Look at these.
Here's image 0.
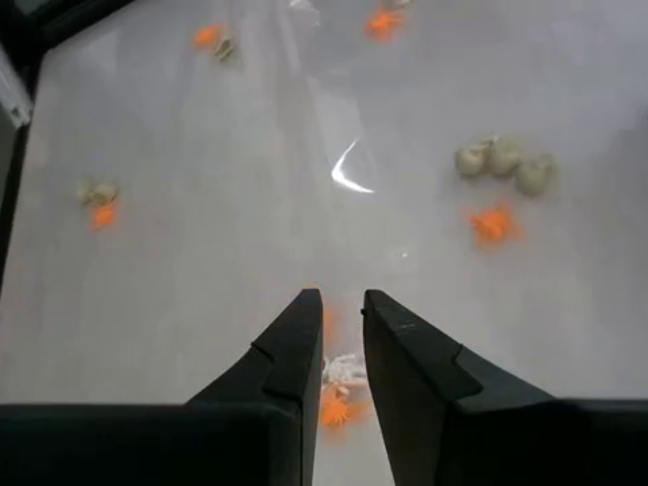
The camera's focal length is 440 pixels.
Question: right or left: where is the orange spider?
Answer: right

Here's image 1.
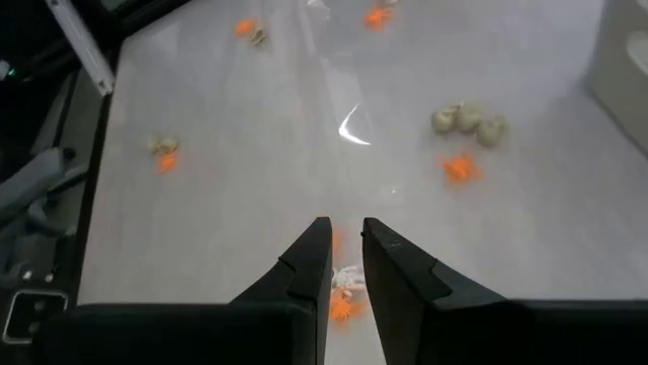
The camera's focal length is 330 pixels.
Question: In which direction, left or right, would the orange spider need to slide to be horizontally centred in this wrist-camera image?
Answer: left

